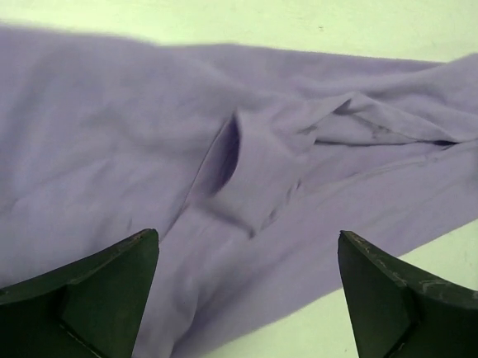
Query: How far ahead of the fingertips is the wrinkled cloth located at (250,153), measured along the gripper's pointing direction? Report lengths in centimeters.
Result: 10 cm
